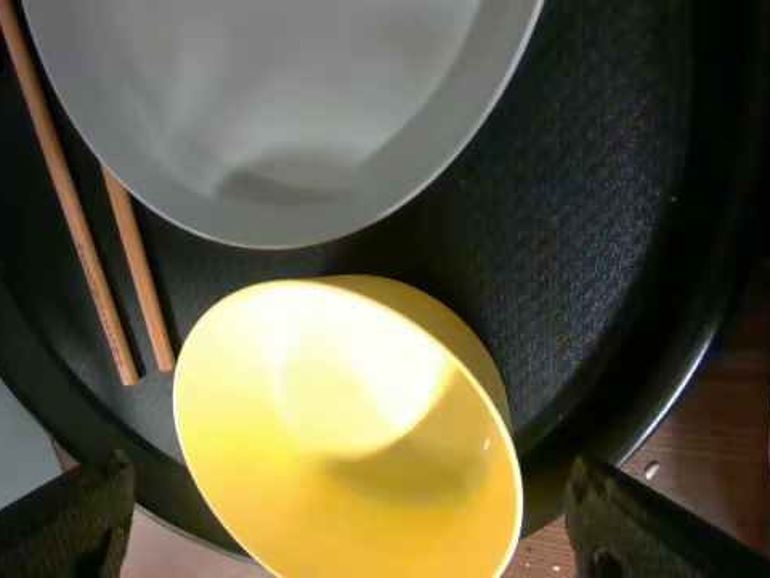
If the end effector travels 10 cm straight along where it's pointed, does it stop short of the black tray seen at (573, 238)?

No

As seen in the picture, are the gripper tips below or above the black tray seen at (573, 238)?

Below

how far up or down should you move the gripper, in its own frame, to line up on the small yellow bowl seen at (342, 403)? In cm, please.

6 down

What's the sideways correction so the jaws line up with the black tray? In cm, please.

7 right

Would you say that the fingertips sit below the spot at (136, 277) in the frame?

Yes

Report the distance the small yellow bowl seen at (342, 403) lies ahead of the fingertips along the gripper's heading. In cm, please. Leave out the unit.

10

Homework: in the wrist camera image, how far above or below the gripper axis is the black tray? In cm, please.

2 up

